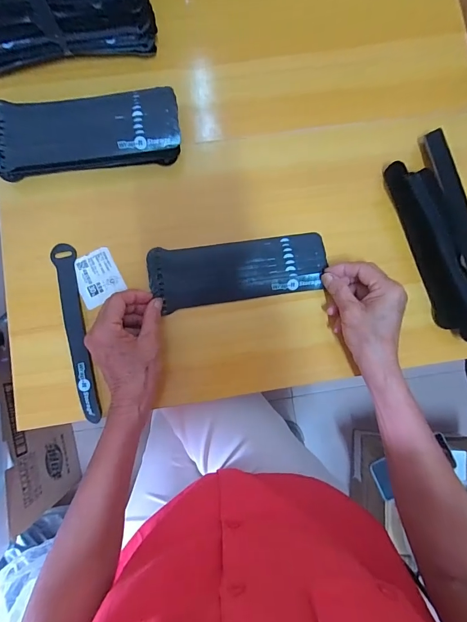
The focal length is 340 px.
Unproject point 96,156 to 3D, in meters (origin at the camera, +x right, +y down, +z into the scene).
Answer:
(-0.151, -0.171, 0.383)

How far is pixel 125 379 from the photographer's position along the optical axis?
1.054 ft

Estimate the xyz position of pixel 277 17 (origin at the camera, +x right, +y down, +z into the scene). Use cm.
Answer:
(5.8, -39.2, 46.9)

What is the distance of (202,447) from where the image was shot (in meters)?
0.42

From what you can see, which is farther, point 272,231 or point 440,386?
point 440,386

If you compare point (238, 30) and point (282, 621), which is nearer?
point (282, 621)

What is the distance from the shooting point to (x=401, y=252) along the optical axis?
1.344 ft

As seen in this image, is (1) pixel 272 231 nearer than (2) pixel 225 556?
No

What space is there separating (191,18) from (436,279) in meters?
0.45

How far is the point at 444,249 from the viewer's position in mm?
373

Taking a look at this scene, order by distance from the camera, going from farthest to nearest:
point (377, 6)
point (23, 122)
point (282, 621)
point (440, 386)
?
1. point (440, 386)
2. point (377, 6)
3. point (23, 122)
4. point (282, 621)

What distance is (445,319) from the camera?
1.281 feet

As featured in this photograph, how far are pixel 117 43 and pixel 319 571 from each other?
22.12 inches

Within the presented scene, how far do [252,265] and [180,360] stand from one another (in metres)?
0.14

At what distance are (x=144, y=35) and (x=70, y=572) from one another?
0.55 m

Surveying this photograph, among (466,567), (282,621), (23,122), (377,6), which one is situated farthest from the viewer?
(377,6)

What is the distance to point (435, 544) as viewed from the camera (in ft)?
1.01

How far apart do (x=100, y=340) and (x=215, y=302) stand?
13.2 centimetres

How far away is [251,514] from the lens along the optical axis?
0.34 metres

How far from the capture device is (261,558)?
28.1cm

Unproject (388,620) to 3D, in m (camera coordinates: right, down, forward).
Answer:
(0.093, 0.187, 0.204)

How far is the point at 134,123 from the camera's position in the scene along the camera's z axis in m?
0.38

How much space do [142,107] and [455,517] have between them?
51.2 centimetres
